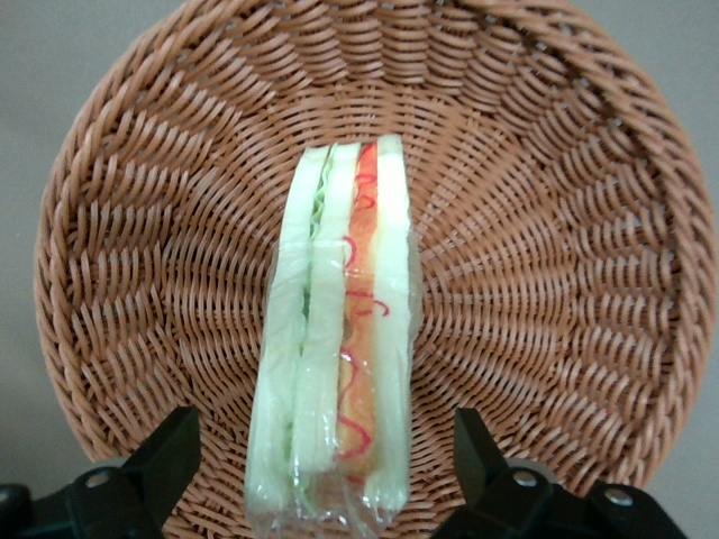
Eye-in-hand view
Q: distance camera the basket at (584,282)
A: Approximately 22.0 cm.
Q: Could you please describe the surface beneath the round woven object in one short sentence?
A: It is on a plain grey surface.
Q: Depth order question: does the spot at (484,512) come after the spot at (636,298) going away from the camera? Answer yes or no.
A: No.
Q: How far is the spot at (81,362) from where the picture was taken?
A: Approximately 20.2 cm.
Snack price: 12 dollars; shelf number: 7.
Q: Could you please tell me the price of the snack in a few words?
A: 12 dollars
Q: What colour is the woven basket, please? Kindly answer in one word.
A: Brown
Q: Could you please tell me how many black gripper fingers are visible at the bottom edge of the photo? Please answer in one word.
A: Two
